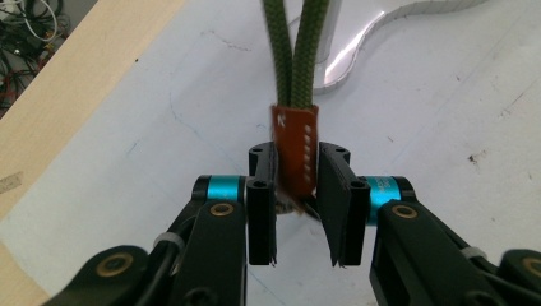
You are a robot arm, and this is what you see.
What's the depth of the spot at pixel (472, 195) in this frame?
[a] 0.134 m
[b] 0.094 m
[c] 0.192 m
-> c
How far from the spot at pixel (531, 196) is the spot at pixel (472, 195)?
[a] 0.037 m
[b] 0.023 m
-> a
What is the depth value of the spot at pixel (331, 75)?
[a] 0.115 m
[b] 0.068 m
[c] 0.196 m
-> c
